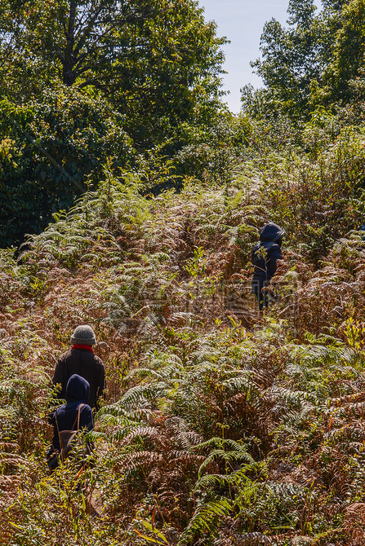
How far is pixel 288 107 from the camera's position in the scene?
123 ft

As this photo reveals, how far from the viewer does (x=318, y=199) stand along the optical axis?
11877mm

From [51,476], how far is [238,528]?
1533 mm

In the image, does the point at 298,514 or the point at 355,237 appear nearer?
the point at 298,514

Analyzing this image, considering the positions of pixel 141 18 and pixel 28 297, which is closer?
pixel 28 297

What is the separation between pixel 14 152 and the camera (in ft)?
55.6

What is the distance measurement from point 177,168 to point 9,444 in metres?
16.6

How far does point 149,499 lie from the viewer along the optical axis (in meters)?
4.93

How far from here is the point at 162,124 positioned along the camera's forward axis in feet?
77.5

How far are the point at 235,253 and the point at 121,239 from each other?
276 cm

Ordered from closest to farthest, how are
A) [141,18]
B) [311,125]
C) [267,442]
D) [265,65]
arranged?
[267,442] → [311,125] → [141,18] → [265,65]

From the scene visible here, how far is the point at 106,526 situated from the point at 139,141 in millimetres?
20532

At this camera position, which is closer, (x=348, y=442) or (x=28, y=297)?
(x=348, y=442)

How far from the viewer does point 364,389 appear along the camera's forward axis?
5.82m

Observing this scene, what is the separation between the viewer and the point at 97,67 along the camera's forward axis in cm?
2265

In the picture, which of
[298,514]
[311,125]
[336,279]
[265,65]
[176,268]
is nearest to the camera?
[298,514]

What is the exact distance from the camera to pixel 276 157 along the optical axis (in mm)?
14048

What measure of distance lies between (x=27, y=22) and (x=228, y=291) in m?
15.8

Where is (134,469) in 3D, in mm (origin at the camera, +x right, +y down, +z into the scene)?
(-414, 1705, 5337)

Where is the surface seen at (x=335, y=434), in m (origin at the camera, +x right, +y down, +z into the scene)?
(1.32, 1.40, 5.31)

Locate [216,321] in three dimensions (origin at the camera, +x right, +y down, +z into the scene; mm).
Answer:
(427, 607, 7725)

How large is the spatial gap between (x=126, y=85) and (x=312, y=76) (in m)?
20.2

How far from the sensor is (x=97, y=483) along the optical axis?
4.86m
